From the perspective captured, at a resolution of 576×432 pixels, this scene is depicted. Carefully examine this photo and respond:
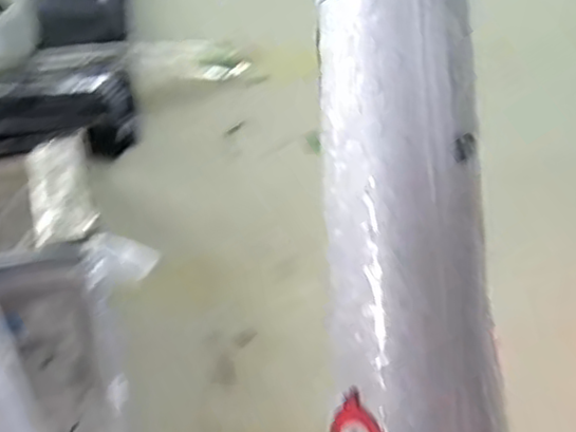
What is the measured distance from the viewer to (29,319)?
53.4 cm

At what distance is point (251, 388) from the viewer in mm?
564

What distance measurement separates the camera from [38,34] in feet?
2.193

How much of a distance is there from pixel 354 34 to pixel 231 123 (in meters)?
0.338

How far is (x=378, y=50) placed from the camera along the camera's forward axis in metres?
0.345

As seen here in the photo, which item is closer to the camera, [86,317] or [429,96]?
[429,96]

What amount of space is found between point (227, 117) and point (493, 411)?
410 millimetres

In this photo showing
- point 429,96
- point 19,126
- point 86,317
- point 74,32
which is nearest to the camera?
point 429,96

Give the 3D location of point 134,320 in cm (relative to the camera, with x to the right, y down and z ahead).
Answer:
(-12.0, 8.2, 56.0)

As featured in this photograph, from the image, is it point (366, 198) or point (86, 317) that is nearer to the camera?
point (366, 198)

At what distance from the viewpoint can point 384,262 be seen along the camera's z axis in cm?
34.1

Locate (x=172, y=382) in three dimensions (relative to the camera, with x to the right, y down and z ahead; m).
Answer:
(-0.088, 0.126, 0.549)

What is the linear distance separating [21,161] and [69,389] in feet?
0.617

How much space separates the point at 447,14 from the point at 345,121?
0.066 metres

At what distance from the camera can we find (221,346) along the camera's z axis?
578 millimetres

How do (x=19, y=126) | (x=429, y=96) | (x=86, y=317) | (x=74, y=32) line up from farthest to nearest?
(x=74, y=32)
(x=19, y=126)
(x=86, y=317)
(x=429, y=96)

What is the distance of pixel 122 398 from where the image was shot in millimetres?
503

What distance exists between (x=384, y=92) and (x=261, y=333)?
0.295 m

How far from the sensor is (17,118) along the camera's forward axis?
63.5 cm

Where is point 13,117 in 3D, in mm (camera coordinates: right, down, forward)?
(-252, -90, 635)

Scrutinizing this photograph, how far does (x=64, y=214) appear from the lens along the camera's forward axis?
54.7cm

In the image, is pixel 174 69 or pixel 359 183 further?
pixel 174 69

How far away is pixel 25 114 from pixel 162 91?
0.131 metres
